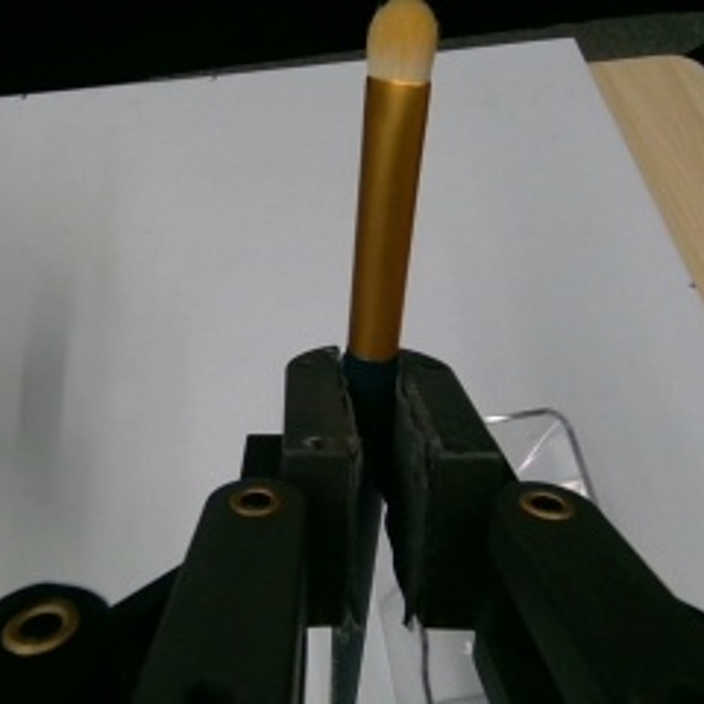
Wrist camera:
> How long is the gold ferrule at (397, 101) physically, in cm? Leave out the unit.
3.6
